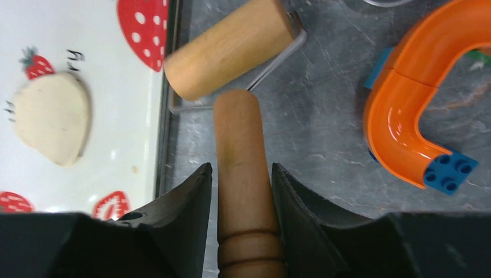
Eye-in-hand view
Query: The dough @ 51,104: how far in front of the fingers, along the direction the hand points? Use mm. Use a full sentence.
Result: Ignoring sideways offset, the dough @ 51,104 is ahead of the fingertips along the approach axis by 106 mm.
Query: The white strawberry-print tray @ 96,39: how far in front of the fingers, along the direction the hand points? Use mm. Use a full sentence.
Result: Ignoring sideways offset, the white strawberry-print tray @ 96,39 is ahead of the fingertips along the approach axis by 134 mm.
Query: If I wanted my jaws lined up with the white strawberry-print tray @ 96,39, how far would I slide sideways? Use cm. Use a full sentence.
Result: Lining my fingers up with the white strawberry-print tray @ 96,39 takes a sideways move of 13.4 cm left.
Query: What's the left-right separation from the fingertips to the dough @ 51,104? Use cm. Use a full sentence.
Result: The side-to-side move that centers the gripper on the dough @ 51,104 is 19.5 cm left.
